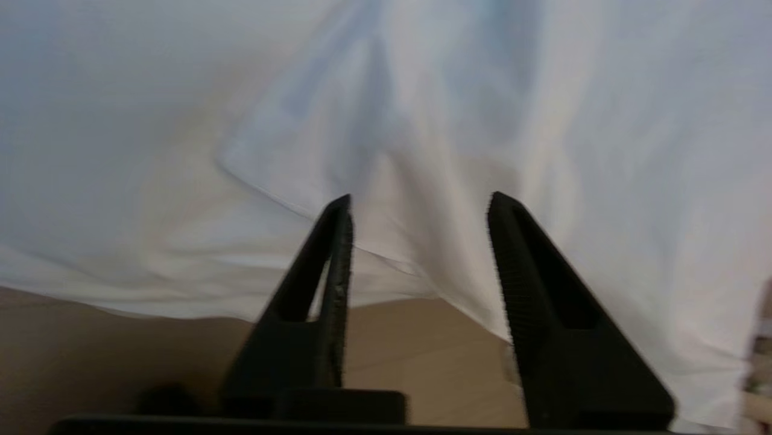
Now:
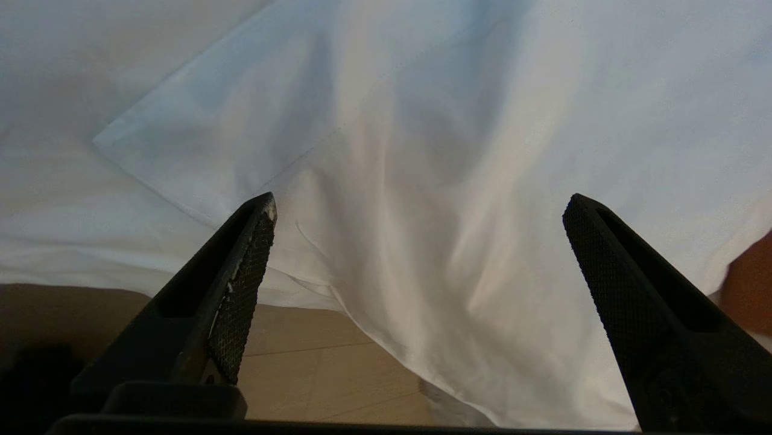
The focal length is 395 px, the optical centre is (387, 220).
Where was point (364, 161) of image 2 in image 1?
[429, 136]
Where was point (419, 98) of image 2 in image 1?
[466, 72]
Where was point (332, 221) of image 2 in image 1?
[409, 196]
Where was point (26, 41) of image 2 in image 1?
[168, 90]
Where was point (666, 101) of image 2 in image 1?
[700, 27]
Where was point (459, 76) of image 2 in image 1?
[497, 46]
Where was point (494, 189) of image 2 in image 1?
[547, 145]
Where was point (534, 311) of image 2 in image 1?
[609, 256]
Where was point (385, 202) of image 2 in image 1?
[452, 172]
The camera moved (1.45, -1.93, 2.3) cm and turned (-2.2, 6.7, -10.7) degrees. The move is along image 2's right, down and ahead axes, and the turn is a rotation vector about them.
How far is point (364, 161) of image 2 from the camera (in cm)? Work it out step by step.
In image 1: (429, 136)
Lens distortion: small
Corrected for the turn = (429, 136) rotated by (2.2, -6.7, 10.7) degrees = (399, 126)
Shift in x = 399 - 364 = 35 px
Pixels from centre = 399 - 387 = 12 px
Depth = (focal length * move right - pixels from centre * move ahead) / shift = (395 * 1.45 - 12 * 2.3) / 35 = (572.75 - 27.6) / 35 = 545.15 / 35 = 15.6 cm
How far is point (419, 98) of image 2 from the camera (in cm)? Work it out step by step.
In image 1: (466, 72)
Lens distortion: small
Corrected for the turn = (466, 72) rotated by (2.2, -6.7, 10.7) degrees = (447, 71)
Shift in x = 447 - 419 = 28 px
Pixels from centre = 447 - 387 = 60 px
Depth = (focal length * move right - pixels from centre * move ahead) / shift = (395 * 1.45 - 60 * 2.3) / 28 = (572.75 - 138) / 28 = 434.75 / 28 = 15.5 cm
